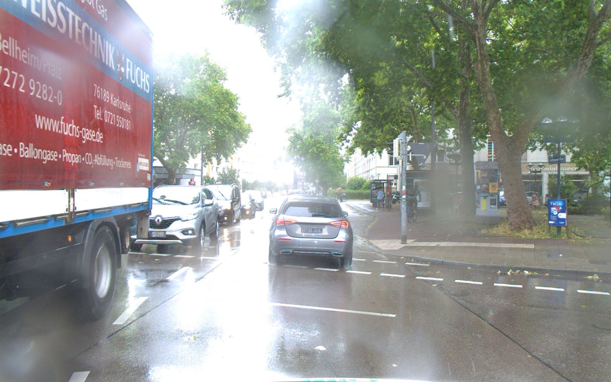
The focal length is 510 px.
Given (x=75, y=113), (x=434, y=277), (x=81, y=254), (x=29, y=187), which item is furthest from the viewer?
(x=434, y=277)

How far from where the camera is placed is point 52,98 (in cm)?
448

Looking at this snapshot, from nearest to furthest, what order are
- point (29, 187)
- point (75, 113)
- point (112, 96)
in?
point (29, 187) → point (75, 113) → point (112, 96)

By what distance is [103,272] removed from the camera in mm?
6341

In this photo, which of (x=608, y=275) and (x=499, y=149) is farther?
(x=499, y=149)

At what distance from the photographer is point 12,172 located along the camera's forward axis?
3.72 meters

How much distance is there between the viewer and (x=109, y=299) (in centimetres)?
625

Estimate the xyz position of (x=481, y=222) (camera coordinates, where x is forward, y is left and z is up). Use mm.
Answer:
(23570, -7841, -1489)

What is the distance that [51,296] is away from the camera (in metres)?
4.49

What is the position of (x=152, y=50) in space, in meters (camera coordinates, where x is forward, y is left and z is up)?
(7.88, 2.42, 2.01)

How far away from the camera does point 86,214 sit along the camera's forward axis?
526 cm

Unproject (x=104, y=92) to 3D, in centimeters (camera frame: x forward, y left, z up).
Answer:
(583, 234, 103)

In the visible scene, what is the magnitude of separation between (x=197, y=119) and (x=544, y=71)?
3987 centimetres

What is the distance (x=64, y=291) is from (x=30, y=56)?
2419 millimetres

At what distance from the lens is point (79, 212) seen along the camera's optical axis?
513 cm

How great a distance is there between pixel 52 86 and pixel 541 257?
1175cm

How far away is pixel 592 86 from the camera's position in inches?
1056

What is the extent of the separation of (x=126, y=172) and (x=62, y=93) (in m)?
1.98

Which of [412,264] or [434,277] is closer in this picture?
[434,277]

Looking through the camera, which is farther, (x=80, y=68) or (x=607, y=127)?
(x=607, y=127)

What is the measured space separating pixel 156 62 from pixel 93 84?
119 inches

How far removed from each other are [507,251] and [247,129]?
48698mm

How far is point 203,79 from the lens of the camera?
221 feet
